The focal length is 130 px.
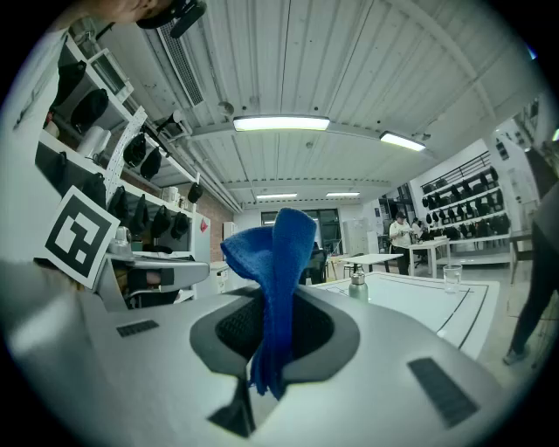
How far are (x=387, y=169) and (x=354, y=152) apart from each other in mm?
1579

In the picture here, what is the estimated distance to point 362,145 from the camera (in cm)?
226.3

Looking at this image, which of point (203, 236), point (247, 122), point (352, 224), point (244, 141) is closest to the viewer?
point (247, 122)

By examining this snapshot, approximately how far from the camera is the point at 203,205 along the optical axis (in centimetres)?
279.7

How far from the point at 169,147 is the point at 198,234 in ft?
4.639

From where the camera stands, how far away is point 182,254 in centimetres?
107.9

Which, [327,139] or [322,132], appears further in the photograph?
[327,139]

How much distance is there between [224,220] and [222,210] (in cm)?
31.3

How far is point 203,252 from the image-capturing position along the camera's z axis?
1568 mm

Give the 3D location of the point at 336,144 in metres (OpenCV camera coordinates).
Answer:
(1.123, -1.509, 2.298)

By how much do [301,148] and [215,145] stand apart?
165.8cm

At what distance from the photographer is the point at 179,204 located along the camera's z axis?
1243 millimetres

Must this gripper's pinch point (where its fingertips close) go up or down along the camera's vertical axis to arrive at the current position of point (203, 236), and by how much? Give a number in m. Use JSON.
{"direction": "down", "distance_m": 0.165}

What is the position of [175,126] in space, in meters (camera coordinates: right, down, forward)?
(-1.403, -1.256, 1.249)

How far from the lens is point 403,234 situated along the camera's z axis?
6.976 ft

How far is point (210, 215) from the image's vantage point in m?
3.170

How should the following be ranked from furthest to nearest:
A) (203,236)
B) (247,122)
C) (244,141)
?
(244,141), (203,236), (247,122)

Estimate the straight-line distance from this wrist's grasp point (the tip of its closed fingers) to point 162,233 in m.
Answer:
1.252

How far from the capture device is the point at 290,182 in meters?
3.637

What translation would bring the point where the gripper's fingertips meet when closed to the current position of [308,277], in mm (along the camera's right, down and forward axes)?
(383, 703, 1535)

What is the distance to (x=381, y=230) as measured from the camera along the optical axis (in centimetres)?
476.2

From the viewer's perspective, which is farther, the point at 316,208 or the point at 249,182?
the point at 316,208

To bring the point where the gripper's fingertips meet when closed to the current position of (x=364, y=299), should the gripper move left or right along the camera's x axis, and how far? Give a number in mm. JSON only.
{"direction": "right", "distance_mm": 311}

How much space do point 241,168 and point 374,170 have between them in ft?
11.989

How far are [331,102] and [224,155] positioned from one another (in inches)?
84.34

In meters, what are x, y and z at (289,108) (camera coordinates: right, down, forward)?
(0.131, -1.585, 1.541)

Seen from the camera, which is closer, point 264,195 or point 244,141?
point 244,141
